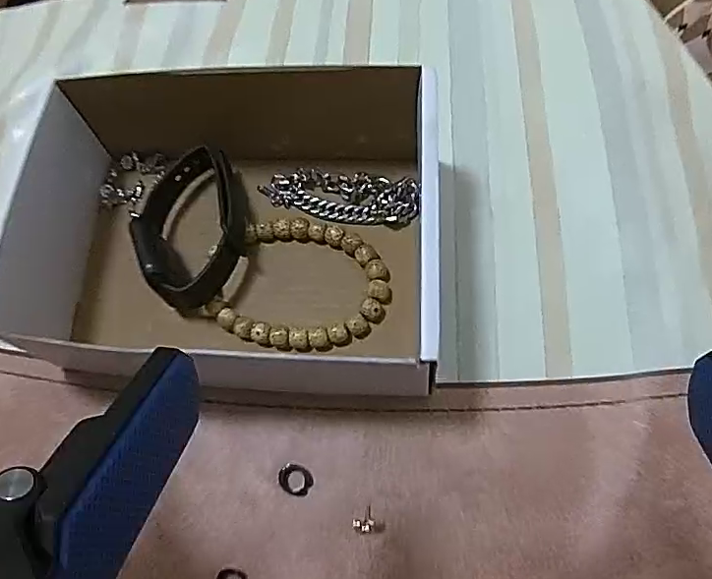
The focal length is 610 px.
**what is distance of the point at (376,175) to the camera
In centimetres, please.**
Maybe 28.5 cm.

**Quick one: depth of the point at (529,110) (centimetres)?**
Looks like 29.2 cm.

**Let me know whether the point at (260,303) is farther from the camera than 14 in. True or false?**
False

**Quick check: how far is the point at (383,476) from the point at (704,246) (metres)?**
That's roughly 0.185 m.

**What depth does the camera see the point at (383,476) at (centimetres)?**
About 24.3 cm from the camera.

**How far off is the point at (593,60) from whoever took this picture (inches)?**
I'd say 11.6 in.

